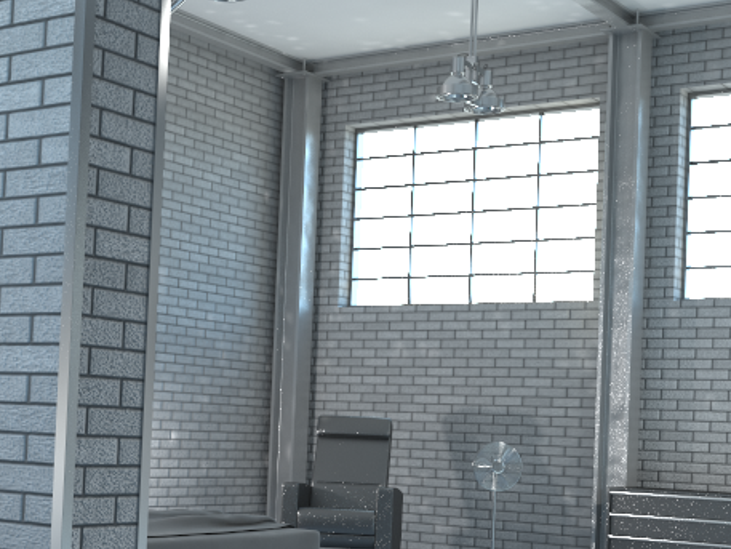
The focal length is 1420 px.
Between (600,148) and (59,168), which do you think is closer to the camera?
(59,168)

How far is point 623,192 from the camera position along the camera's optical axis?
404 inches

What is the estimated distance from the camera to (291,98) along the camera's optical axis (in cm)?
1187

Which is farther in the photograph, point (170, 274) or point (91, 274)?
point (170, 274)

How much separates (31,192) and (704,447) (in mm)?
7362

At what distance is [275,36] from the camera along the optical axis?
11079 mm

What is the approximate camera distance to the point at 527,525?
1055cm

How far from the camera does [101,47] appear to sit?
344 cm

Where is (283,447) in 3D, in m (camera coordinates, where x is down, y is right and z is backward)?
(1.41, -0.67, -11.52)

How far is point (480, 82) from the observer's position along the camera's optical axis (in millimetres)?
9531

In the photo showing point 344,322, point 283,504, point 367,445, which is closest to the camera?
point 283,504

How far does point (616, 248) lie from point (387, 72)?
2585 millimetres

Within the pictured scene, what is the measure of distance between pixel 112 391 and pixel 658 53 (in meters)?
7.77

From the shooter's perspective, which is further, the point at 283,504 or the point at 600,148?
the point at 600,148

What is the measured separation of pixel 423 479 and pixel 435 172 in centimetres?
246

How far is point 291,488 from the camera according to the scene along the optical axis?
371 inches

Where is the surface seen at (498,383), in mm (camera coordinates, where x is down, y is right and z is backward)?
(827, 999, -10813)

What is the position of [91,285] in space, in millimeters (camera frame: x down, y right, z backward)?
(26, -656, -3376)

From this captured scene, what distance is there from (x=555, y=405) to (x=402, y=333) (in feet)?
4.70

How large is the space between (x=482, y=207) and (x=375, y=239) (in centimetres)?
99

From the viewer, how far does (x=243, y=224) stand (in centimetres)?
1143

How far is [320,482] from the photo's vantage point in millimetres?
9996

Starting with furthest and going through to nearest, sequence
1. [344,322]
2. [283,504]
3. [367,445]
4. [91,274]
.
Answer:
[344,322], [367,445], [283,504], [91,274]
